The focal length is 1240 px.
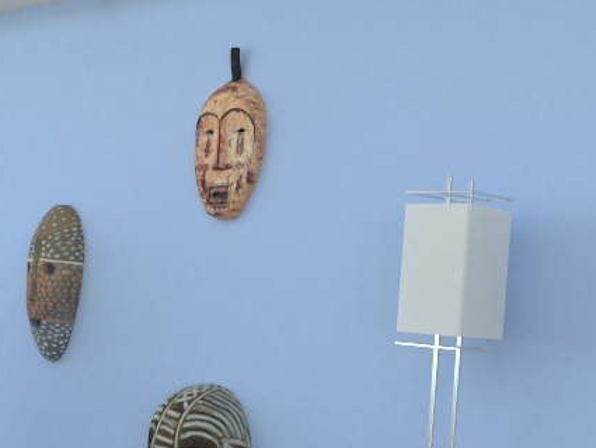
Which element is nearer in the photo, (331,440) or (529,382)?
(529,382)

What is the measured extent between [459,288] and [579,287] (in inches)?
11.6

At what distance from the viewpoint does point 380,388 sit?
3287 mm

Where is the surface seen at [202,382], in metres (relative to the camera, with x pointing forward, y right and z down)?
(3.72, -0.29, 0.48)

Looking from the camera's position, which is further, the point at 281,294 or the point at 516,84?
the point at 281,294

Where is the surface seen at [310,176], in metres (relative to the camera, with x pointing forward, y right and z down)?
(3.52, 0.03, -0.13)

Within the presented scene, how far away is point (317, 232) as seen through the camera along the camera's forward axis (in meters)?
3.48

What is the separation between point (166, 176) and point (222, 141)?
1.02ft

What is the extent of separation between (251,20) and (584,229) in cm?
126

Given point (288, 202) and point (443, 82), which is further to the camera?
point (288, 202)

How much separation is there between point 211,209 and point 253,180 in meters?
0.17

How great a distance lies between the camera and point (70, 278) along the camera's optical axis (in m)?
4.11

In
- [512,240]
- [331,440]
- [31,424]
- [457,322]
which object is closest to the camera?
[457,322]

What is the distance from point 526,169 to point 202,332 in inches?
45.5

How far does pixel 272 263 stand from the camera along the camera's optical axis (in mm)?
3579

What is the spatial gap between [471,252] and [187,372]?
1.21 metres

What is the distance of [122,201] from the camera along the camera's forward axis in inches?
159

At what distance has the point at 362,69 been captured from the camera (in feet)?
11.3

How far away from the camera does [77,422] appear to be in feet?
13.4

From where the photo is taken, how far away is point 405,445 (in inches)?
127

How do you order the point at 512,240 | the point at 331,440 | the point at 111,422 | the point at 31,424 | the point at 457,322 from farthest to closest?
1. the point at 31,424
2. the point at 111,422
3. the point at 331,440
4. the point at 512,240
5. the point at 457,322

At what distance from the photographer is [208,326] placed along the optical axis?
12.2ft

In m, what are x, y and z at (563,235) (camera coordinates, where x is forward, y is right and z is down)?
(2.99, 0.61, 0.03)
